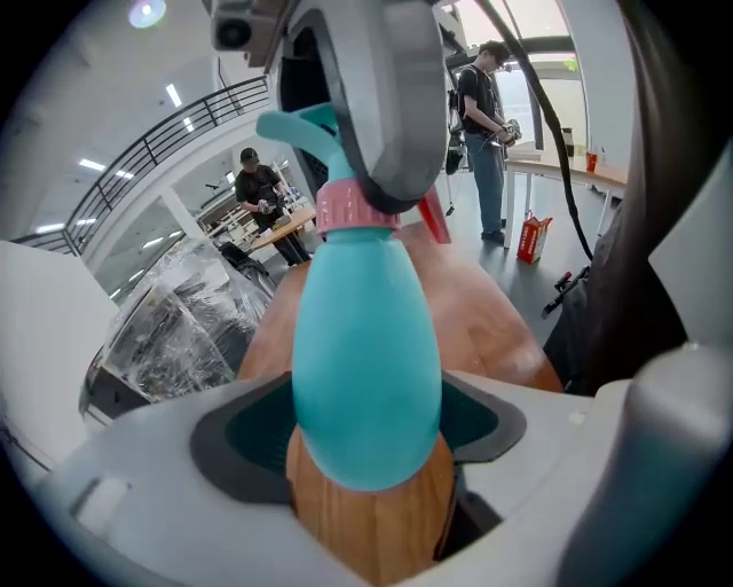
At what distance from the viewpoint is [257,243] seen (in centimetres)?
137.7

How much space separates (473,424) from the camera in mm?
46

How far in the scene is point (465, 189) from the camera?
8.036 feet

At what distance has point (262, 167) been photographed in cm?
140.4

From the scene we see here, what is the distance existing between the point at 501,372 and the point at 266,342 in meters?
0.47

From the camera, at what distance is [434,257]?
15.54 inches

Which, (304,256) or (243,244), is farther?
(243,244)

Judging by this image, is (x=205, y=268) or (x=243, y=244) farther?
(x=243, y=244)

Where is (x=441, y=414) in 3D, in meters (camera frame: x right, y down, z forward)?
(0.034, 0.057, 0.064)

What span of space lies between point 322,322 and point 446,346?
239 mm

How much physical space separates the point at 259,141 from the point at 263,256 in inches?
94.30

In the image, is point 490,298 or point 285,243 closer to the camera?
point 490,298

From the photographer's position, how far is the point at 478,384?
53 millimetres

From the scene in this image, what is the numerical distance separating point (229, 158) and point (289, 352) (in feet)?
14.09

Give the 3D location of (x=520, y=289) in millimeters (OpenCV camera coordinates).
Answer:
(1067, 7, 963)

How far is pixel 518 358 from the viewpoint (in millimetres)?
181

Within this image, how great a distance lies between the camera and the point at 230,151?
220.0 centimetres

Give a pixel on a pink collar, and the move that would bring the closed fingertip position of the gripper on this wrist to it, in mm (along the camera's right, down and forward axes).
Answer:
(348,211), offset (-13, -78, -58)
